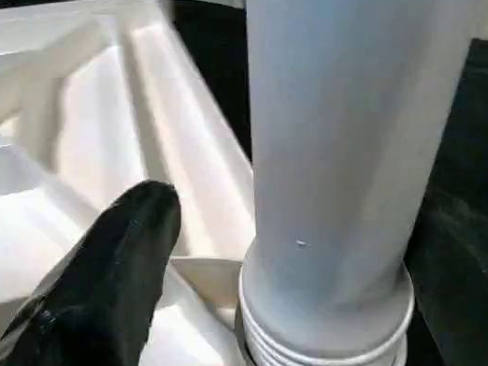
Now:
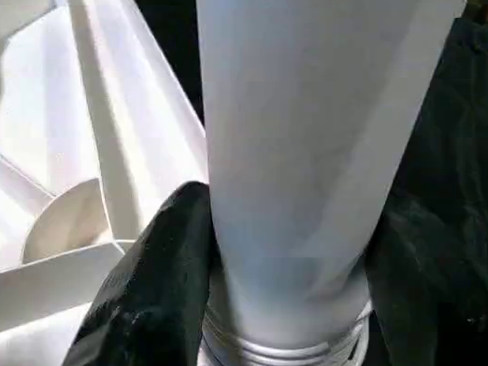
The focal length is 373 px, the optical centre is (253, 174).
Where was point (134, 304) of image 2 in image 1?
on the gripper
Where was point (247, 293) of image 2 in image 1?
moved
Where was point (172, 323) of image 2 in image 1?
on the gripper
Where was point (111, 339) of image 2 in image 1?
on the gripper
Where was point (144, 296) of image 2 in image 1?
on the gripper
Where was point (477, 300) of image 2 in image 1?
on the gripper
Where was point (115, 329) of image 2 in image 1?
on the gripper
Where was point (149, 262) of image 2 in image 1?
on the gripper
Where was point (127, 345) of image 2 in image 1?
on the gripper
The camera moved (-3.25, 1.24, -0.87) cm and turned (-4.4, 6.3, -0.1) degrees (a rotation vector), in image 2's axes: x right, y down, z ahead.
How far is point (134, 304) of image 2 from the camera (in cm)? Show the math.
Same point in image 1: it moves with the camera, so can't triangulate
Estimated depth ≈ 5.3 cm
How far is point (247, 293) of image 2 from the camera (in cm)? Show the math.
Same point in image 1: it moved, so can't triangulate
Estimated depth ≈ 8.1 cm
